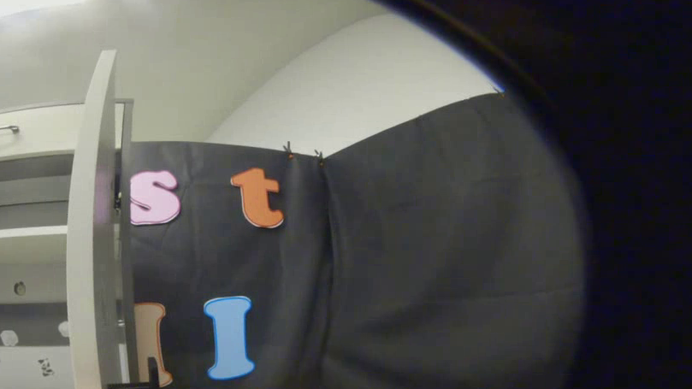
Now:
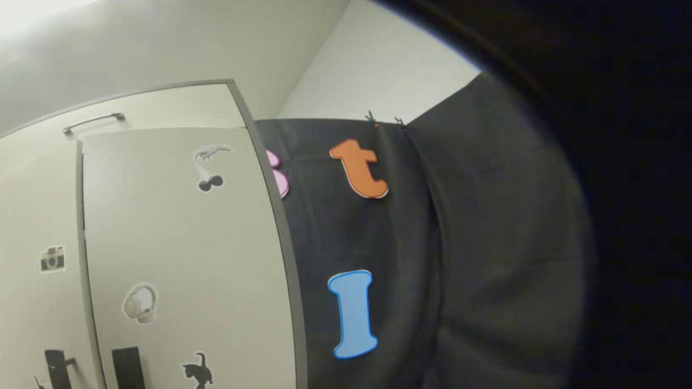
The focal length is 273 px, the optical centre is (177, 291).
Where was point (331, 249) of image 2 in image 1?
[211, 274]
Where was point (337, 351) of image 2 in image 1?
[211, 373]
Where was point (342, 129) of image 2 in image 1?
[252, 157]
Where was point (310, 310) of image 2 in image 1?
[176, 332]
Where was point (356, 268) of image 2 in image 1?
[234, 294]
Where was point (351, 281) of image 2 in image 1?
[229, 306]
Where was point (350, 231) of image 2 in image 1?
[233, 257]
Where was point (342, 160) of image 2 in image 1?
[242, 188]
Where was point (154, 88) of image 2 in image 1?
[58, 103]
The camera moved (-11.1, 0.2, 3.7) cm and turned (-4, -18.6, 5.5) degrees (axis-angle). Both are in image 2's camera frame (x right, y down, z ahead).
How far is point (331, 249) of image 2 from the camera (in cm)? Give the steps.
In image 1: (211, 274)
Lens distortion: too large to triangulate
Depth ≈ 75.1 cm
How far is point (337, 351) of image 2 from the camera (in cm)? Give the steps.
In image 1: (211, 373)
Lens distortion: too large to triangulate
Depth ≈ 73.8 cm
